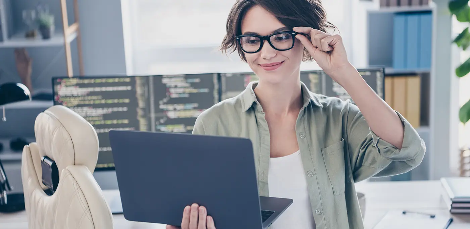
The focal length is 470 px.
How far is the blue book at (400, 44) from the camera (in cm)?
278.3
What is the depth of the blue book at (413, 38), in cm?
277.0
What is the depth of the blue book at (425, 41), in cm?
275.0
